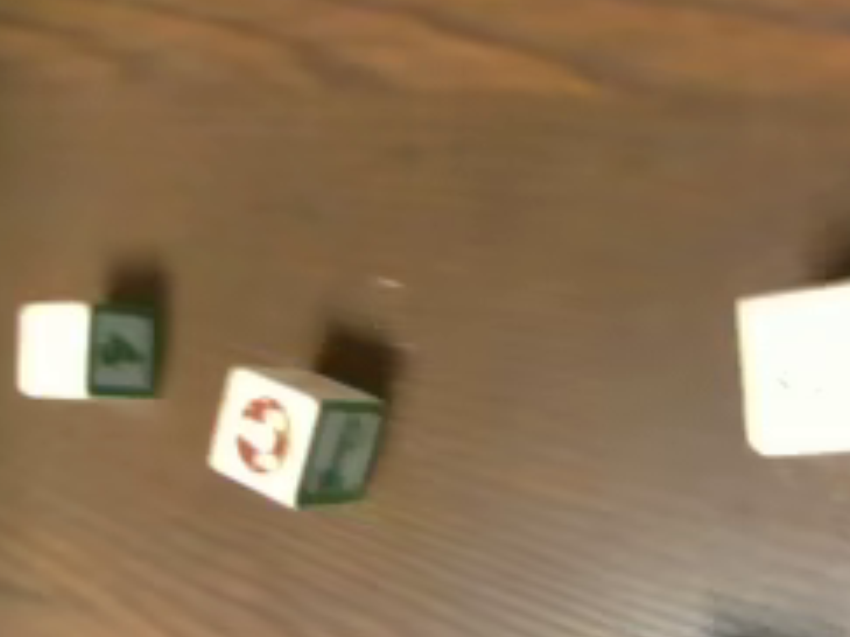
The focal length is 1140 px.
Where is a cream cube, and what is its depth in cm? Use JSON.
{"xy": [85, 341], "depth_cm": 34.0}
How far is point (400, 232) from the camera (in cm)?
30.7
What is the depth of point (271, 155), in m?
0.336
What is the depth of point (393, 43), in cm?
30.9
